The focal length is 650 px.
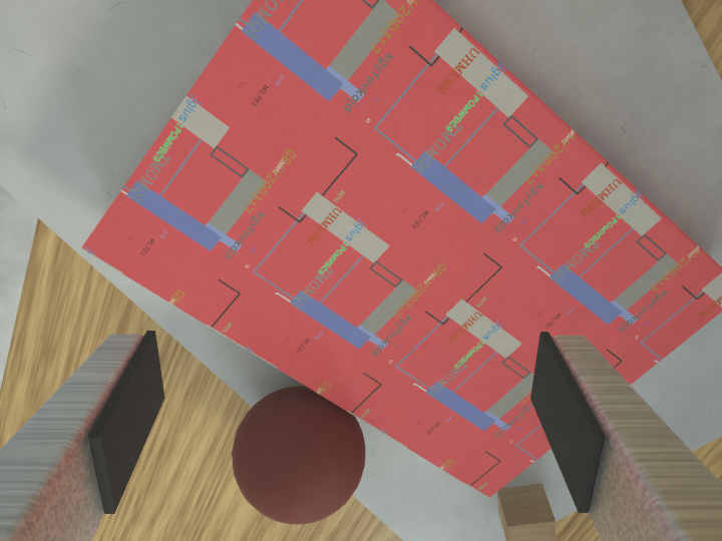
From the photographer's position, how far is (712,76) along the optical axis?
0.276 m

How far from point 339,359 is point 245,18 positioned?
0.495 feet

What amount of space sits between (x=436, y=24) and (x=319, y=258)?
103 millimetres

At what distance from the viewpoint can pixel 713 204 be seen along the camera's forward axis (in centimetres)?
30.4

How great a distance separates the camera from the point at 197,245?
10.60 inches

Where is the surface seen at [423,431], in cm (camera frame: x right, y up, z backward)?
(3.1, -8.0, -32.1)

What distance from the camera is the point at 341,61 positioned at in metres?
0.236

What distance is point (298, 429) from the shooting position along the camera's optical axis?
11.76 inches

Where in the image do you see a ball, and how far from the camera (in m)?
(298, 456), 0.294 m

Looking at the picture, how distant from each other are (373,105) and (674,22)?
0.131 meters

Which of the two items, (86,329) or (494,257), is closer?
(494,257)

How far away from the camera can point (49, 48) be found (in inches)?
10.33

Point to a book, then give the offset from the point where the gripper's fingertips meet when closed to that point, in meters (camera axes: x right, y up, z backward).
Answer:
[400,228], offset (0.019, 0.037, -0.131)

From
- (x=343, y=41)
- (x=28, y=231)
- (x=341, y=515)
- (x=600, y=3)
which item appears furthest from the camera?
(x=28, y=231)

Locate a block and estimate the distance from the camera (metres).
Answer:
[525,514], 0.370 metres

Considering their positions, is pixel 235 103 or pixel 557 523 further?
pixel 557 523

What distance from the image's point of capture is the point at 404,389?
0.308 metres

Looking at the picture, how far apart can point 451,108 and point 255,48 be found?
0.076m

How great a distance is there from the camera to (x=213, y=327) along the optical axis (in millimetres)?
289

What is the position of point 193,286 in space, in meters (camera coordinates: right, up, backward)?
(-0.072, -0.007, -0.278)
